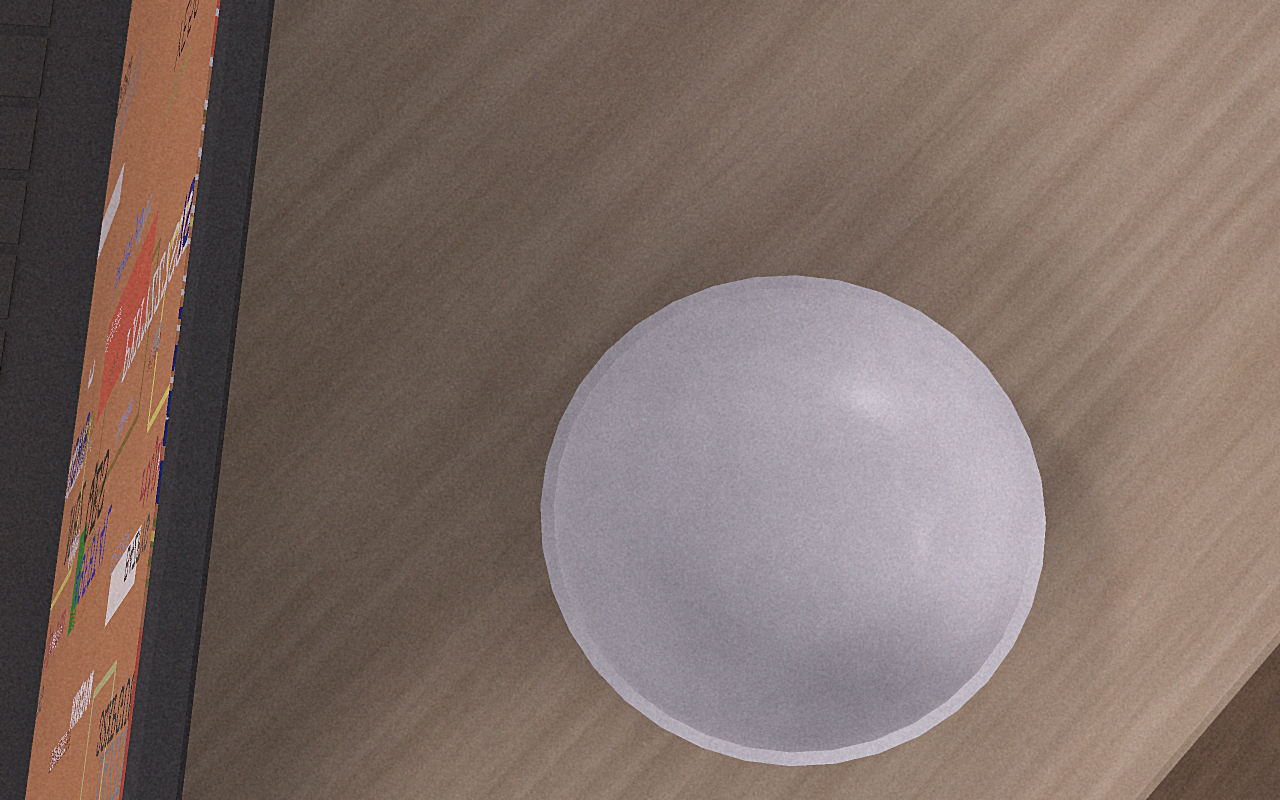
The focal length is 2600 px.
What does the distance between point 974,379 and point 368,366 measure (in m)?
0.147

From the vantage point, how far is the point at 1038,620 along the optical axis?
0.618 m

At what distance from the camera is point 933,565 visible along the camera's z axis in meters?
0.614

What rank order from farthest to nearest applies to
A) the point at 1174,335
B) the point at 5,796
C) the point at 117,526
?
the point at 1174,335 → the point at 5,796 → the point at 117,526

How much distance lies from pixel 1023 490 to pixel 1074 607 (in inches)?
1.58

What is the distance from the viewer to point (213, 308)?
413 mm

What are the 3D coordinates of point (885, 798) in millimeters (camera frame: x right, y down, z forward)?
(57, 93, 605)

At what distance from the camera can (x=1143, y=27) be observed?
66.3 centimetres

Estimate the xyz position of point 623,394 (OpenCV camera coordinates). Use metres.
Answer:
(-0.004, -0.001, 0.610)

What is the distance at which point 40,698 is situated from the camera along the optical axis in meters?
0.580

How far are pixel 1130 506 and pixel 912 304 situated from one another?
7.2 centimetres

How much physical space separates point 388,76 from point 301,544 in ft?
0.401

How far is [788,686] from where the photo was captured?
60.6 cm

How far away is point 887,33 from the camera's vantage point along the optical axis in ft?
2.169

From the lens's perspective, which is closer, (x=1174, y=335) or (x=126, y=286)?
(x=126, y=286)

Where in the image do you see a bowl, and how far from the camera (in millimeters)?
(793, 520), 619 millimeters

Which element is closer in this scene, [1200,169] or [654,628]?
[654,628]

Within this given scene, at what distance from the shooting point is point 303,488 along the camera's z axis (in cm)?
62.4
